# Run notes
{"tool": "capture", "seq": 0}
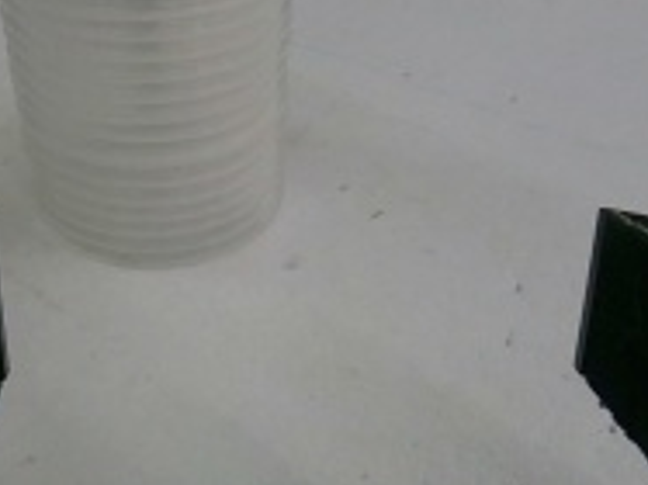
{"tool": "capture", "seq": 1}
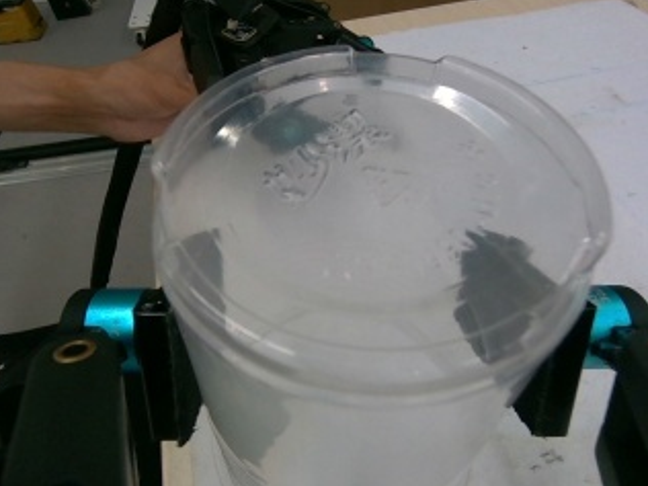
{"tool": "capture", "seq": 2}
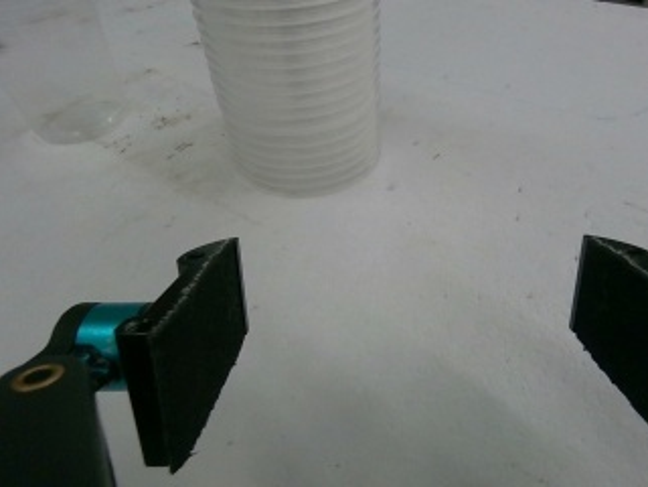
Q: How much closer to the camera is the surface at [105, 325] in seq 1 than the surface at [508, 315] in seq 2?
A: 0.065 m.
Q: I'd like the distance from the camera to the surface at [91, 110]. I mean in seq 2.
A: Approx. 0.241 m.
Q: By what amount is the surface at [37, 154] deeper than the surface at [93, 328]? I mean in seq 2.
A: Approx. 0.161 m.
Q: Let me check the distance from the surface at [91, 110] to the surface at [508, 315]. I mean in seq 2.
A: Approx. 0.229 m.
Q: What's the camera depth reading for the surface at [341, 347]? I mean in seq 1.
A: Approx. 0.061 m.
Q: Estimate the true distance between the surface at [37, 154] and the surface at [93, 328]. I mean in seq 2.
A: Approx. 0.202 m.
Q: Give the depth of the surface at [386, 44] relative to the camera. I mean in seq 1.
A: Approx. 0.463 m.
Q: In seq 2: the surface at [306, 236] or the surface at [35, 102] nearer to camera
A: The surface at [306, 236].
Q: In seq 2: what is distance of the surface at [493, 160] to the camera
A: Approx. 0.201 m.
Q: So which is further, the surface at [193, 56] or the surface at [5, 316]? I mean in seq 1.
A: The surface at [5, 316].
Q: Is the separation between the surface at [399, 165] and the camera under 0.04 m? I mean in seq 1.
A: No.
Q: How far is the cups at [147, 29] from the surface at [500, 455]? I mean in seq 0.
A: Approx. 0.111 m.
